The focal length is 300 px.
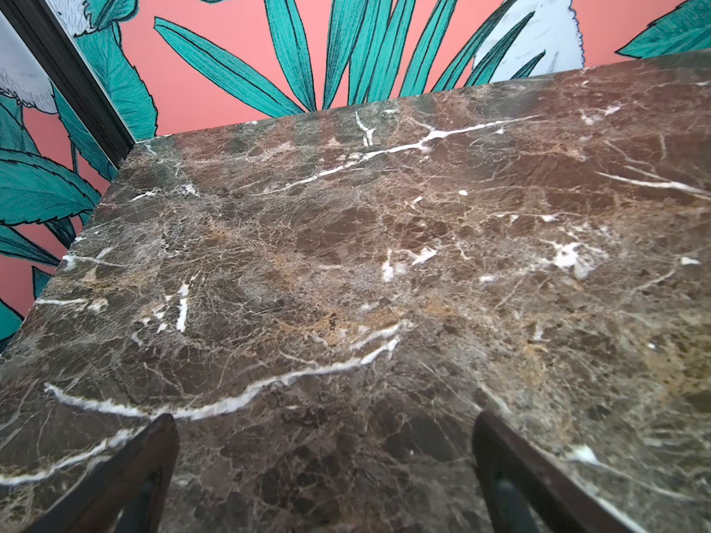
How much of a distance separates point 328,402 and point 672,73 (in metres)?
0.453

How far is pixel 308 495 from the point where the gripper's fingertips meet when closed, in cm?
6.9

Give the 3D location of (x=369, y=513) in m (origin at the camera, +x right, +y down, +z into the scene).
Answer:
(0.005, 0.102, 0.136)

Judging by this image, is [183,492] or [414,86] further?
[414,86]

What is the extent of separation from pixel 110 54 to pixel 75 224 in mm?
191

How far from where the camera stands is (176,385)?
0.171 metres

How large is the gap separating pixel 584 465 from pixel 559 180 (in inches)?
7.61

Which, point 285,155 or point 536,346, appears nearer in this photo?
point 536,346

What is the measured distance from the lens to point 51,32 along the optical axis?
280 mm

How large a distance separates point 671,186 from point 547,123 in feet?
0.346

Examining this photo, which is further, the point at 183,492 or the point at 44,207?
the point at 44,207

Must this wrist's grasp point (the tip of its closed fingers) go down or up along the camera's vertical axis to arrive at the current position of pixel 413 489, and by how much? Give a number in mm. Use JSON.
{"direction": "down", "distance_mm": 46}

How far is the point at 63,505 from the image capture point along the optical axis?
55 millimetres

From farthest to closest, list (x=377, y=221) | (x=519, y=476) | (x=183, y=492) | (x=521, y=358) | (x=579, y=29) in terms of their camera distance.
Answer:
(x=579, y=29), (x=377, y=221), (x=521, y=358), (x=183, y=492), (x=519, y=476)

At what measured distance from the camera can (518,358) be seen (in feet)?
0.571

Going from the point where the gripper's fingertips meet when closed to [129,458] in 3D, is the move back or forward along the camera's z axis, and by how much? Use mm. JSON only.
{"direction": "back", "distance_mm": 27}

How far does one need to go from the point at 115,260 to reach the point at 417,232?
250mm

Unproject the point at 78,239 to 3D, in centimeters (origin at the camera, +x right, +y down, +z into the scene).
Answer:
(-25.6, -2.4, 25.0)

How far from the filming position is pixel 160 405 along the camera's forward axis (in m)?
0.165

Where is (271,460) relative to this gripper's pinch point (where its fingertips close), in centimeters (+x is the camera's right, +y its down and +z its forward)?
(-3.1, 4.2, 5.4)

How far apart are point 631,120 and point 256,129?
369mm

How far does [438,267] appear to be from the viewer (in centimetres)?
21.2

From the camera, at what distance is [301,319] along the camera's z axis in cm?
19.4

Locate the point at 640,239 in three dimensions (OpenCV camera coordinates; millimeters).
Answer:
(185, -17, 217)

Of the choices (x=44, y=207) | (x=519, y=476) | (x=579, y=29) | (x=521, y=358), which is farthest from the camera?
(x=579, y=29)

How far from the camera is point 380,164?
0.933ft

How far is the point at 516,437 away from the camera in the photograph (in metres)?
0.087
